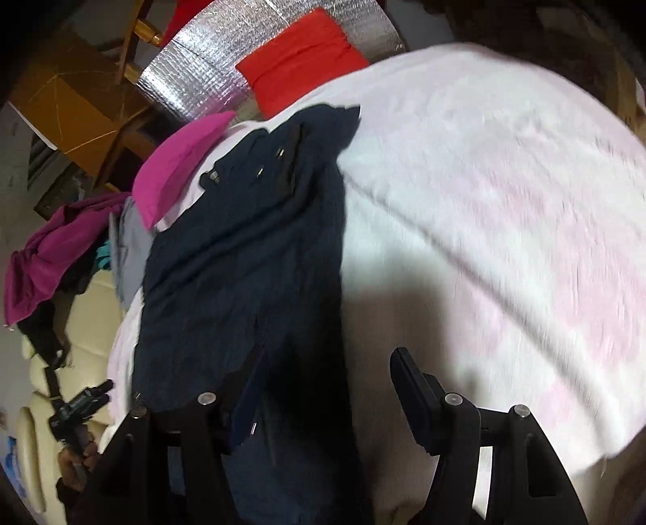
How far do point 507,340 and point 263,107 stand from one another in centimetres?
87.1

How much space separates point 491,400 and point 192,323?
0.277 m

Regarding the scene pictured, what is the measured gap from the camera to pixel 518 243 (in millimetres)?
116

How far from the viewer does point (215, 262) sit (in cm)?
27.8

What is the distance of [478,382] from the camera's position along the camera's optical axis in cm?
10.2

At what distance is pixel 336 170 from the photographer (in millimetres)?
204

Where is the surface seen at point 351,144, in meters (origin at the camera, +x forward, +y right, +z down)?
(0.265, 0.029, -0.168)

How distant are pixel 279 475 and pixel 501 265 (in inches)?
7.27

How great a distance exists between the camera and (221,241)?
0.269 meters

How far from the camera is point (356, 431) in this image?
0.403 feet

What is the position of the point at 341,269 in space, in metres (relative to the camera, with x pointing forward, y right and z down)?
(0.177, 0.010, -0.010)

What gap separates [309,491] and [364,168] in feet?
0.883

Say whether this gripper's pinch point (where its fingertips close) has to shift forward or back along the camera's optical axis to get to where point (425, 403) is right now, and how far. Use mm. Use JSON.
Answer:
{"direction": "back", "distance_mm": 57}

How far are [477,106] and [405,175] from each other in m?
0.147

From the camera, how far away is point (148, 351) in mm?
297

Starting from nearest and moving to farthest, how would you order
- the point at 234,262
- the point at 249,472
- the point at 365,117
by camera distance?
the point at 249,472, the point at 234,262, the point at 365,117

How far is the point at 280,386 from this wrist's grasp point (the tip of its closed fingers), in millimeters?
46

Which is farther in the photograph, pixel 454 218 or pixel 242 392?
pixel 454 218

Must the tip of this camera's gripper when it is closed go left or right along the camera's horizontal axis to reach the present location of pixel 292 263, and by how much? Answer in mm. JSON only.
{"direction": "left", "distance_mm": 27}

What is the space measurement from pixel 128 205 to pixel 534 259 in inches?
42.63

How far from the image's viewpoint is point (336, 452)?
0.385ft

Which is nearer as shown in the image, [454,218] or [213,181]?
[454,218]

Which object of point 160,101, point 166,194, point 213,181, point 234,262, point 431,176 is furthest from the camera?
point 160,101

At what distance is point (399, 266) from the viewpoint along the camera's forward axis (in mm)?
152

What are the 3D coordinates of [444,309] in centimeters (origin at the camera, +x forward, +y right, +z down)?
(12.7, 6.5, 1.4)

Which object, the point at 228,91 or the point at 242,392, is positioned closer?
the point at 242,392

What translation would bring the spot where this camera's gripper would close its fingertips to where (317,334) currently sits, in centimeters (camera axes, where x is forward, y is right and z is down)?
(2.3, -0.7, -0.5)
